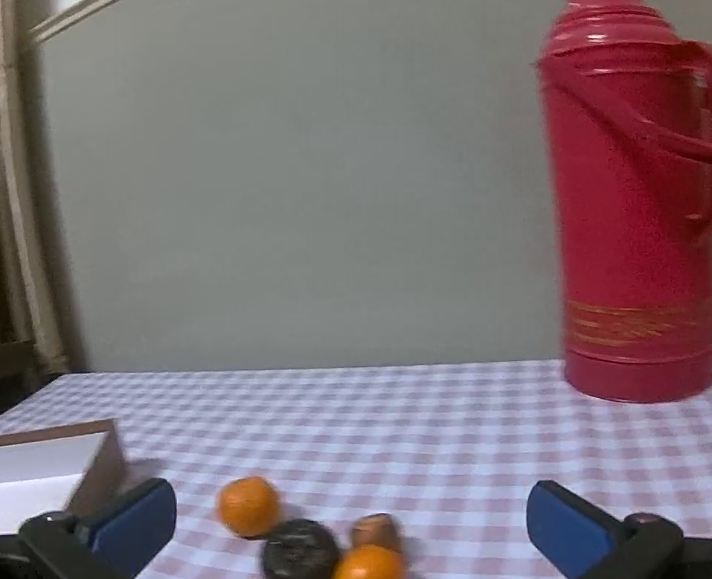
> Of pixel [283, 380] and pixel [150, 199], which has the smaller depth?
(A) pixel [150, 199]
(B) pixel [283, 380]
(B) pixel [283, 380]
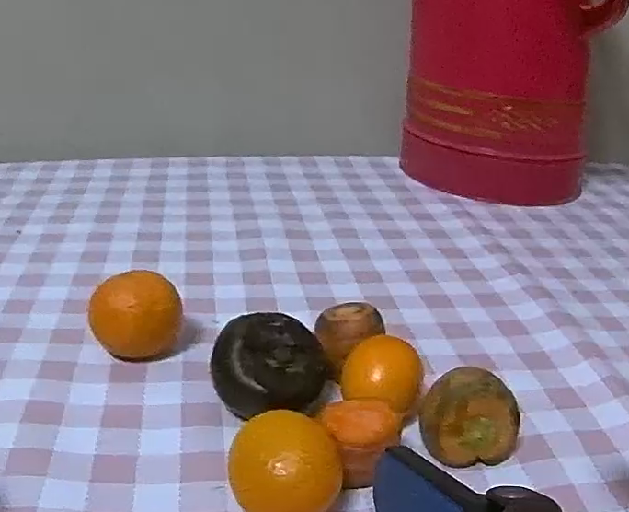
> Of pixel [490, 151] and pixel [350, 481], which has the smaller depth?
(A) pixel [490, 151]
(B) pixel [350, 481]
(B) pixel [350, 481]
